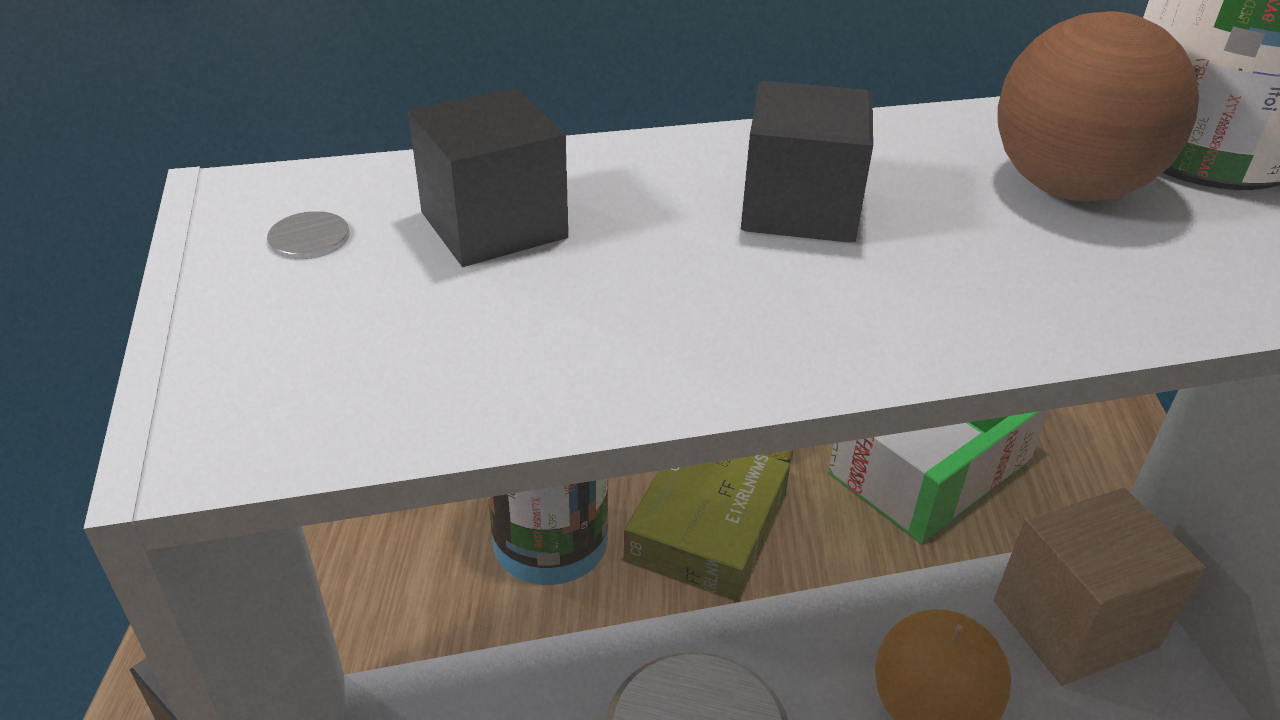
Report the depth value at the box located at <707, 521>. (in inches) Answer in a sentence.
The camera is separated from the box located at <707, 521> by 22.7 inches.

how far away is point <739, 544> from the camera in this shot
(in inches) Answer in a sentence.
In this image, the depth of point <739, 544> is roughly 22.2 inches.

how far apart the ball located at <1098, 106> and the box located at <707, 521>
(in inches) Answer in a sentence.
The vector from the ball located at <1098, 106> to the box located at <707, 521> has a length of 13.4 inches.

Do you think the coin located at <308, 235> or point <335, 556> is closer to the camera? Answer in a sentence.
Of the two, the coin located at <308, 235> and point <335, 556>, the one nearest the camera is the coin located at <308, 235>.

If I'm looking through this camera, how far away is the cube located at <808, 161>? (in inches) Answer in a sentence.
As far as I can tell, the cube located at <808, 161> is 11.5 inches from the camera.

